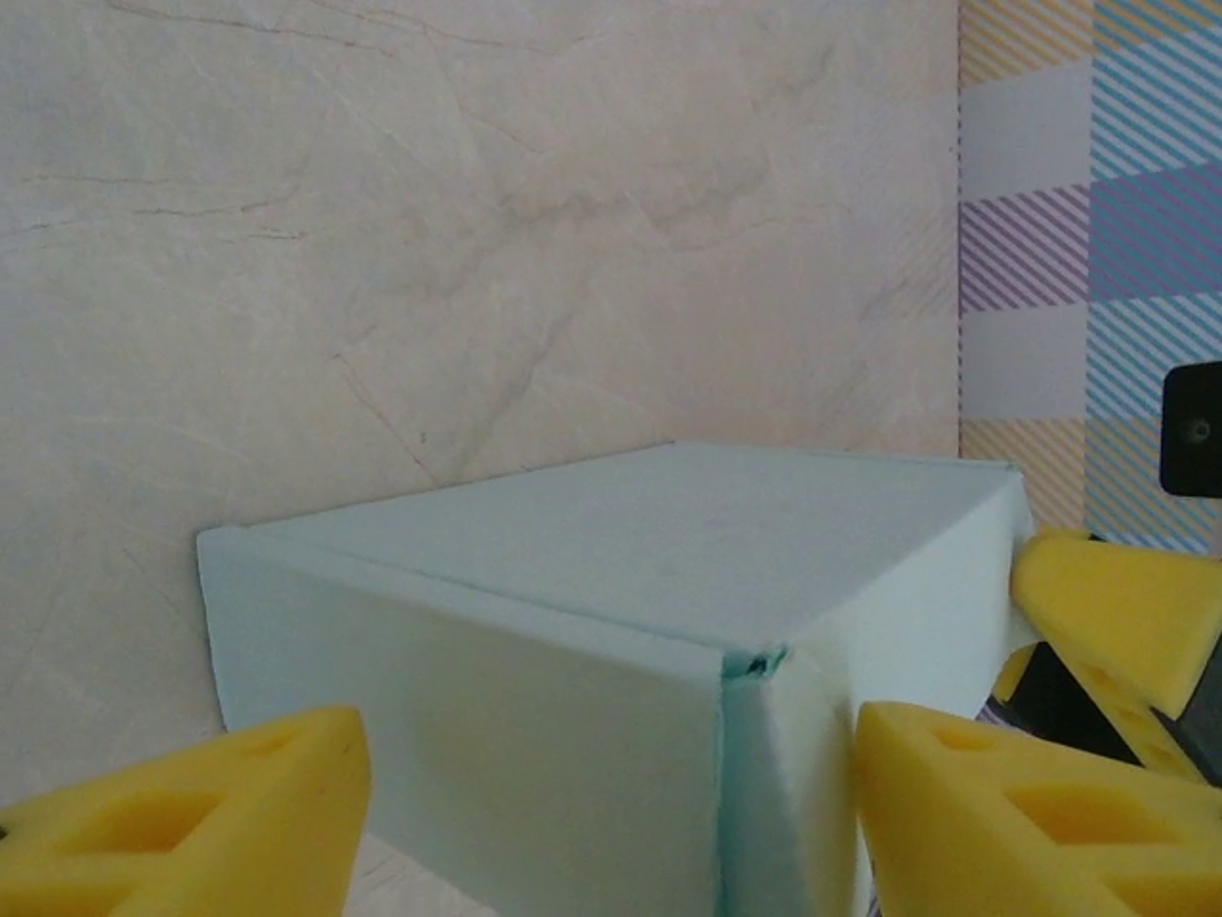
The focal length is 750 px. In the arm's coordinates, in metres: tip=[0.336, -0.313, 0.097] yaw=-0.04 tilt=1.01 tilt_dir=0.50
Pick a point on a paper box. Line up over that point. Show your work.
Paper box: at (608, 663)
Spot straight below the gripper: (606, 744)
Offset right in the picture ≈ -0.010 m
Offset up in the picture ≈ 0.014 m
Picture right, in the arm's axes = (cos(yaw), sin(yaw)) = (cos(-0.04), sin(-0.04)) = (0.999, -0.040)
Picture up, in the arm's axes = (-sin(yaw), cos(yaw)) = (0.040, 0.999)
Move = offset right × picture right + offset up × picture up = -0.010 × (0.999, -0.040) + 0.014 × (0.040, 0.999) = (-0.009, 0.014) m
New position = tip + move = (0.336, -0.313) + (-0.009, 0.014) = (0.327, -0.299) m
Length of the move = √((-0.009)² + 0.014²) = 0.017 m
Lined up already (within 0.02 m)? 0.017 < 0.02, so yes
